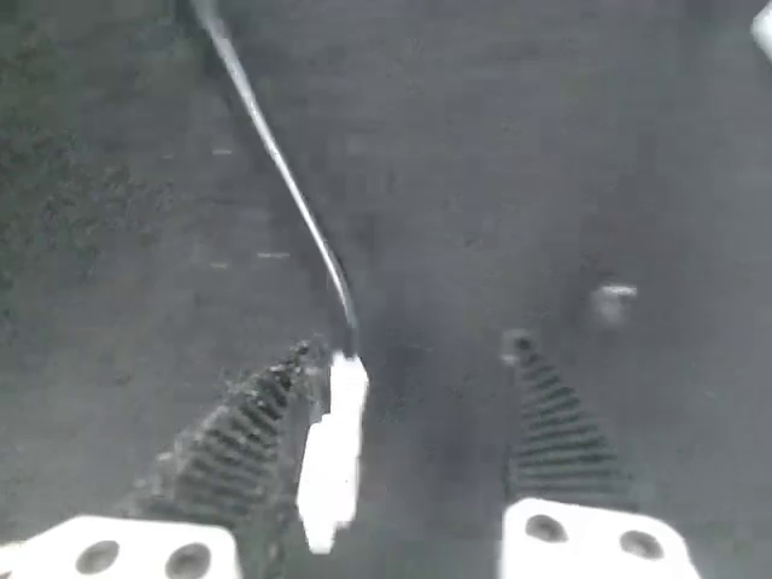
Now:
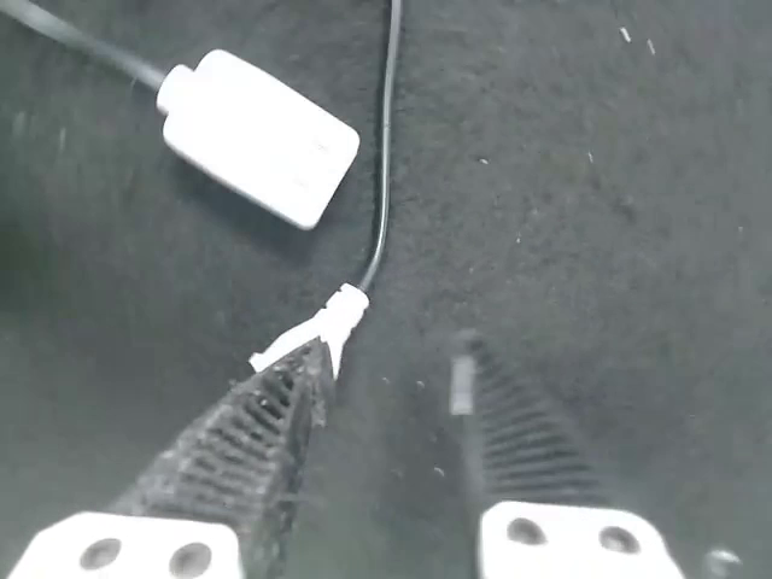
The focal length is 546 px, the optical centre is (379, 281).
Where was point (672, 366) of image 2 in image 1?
[532, 80]
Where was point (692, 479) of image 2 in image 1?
[578, 215]
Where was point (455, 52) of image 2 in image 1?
out of view
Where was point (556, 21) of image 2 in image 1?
out of view
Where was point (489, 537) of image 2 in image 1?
on the gripper
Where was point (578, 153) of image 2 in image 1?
out of view
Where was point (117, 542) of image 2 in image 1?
on the gripper
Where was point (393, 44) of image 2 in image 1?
out of view
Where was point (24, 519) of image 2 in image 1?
out of view
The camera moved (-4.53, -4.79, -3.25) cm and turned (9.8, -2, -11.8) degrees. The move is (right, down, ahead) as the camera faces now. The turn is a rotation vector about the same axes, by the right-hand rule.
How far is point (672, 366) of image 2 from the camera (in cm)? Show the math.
Same point in image 1: (532, 80)
Lens distortion: small
With the camera's turn undone = (532, 80) rotated by (-9.8, 2, 11.8) degrees = (573, 214)
Parallax in y = 214 - 366 = -152 px
Pixels from centre = 214 - 281 = -67 px
Depth = (focal length * move down - pixels from centre * move ahead) / parallax = (546 * (-4.79) - (-67) * (-3.25)) / (-152) = (-2615.34 - 217.75) / (-152) = -2833.09 / (-152) = 18.6 cm
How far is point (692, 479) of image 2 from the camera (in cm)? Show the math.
Same point in image 1: (578, 215)
Lens distortion: small
With the camera's turn undone = (578, 215) rotated by (-9.8, 2, 11.8) degrees = (600, 352)
Parallax in y = 352 - 479 = -127 px
Pixels from centre = 352 - 281 = 71 px
Depth = (focal length * move down - pixels from centre * move ahead) / parallax = (546 * (-4.79) - 71 * (-3.25)) / (-127) = (-2615.34 - (-230.75)) / (-127) = -2384.59 / (-127) = 18.8 cm
